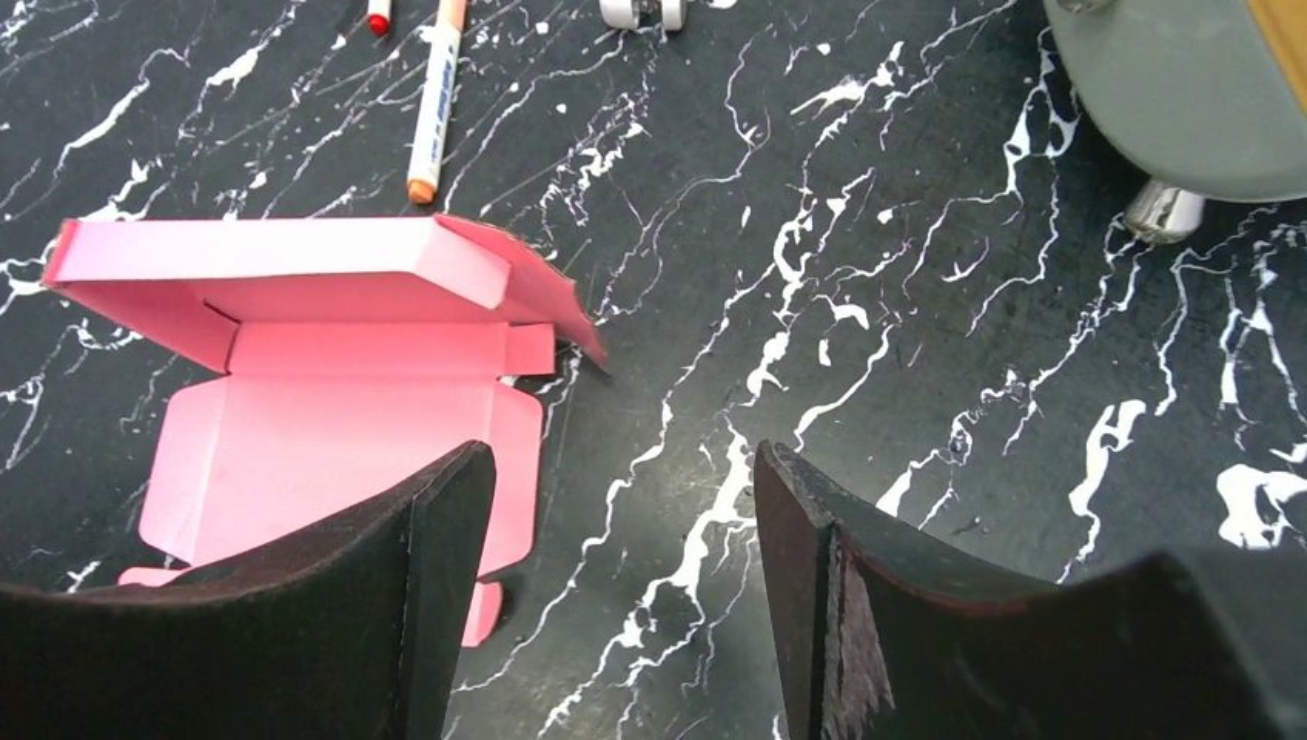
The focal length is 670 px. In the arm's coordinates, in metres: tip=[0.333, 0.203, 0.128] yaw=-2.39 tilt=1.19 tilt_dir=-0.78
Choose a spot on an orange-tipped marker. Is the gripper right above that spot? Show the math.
Orange-tipped marker: at (447, 34)
Spot straight below the gripper: (657, 515)
Error right in the picture ≈ -0.098 m
Error up in the picture ≈ 0.226 m
Picture right, in the arm's axes = (cos(yaw), sin(yaw)) = (cos(-2.39), sin(-2.39)) = (-0.731, -0.683)
Picture up, in the arm's axes = (-sin(yaw), cos(yaw)) = (0.683, -0.731)
Move = error right * picture right + error up * picture up = -0.098 * (-0.731, -0.683) + 0.226 * (0.683, -0.731) = (0.226, -0.098) m
Goal = tip + move = (0.333, 0.203) + (0.226, -0.098) = (0.559, 0.105) m
Length of the move = sqrt(0.226^2 + (-0.098)^2) = 0.246 m
Lined up (within 0.02 m)? 0.246 >= 0.02, so no
